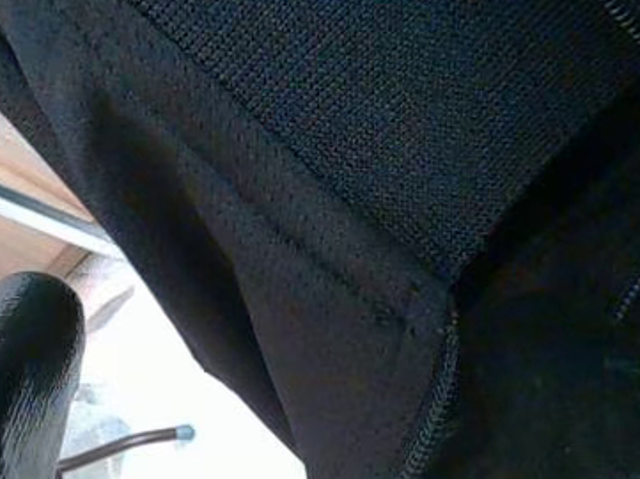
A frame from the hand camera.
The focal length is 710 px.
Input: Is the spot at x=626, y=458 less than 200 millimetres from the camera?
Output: yes
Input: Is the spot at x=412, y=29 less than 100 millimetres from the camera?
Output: yes
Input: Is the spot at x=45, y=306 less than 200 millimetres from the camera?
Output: yes
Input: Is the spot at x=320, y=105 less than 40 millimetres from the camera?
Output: no
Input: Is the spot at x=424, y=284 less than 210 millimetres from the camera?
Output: yes
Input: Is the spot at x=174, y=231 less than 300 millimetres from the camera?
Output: yes
